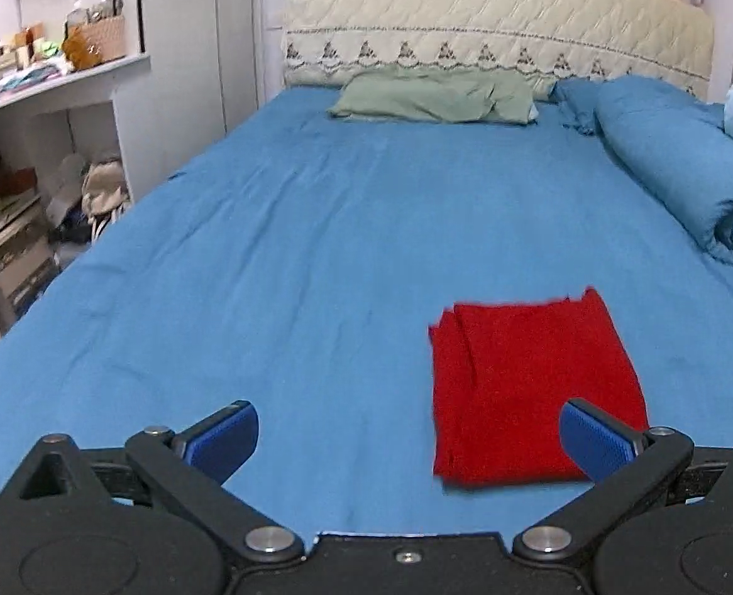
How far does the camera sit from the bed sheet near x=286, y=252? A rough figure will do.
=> 76 centimetres
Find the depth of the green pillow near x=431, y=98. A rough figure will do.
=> 146 centimetres
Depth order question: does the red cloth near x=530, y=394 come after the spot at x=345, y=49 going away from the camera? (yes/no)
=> no
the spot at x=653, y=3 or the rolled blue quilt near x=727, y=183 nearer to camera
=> the rolled blue quilt near x=727, y=183
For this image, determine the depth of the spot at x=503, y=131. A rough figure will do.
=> 138 centimetres
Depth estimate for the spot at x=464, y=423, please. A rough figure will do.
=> 47 centimetres
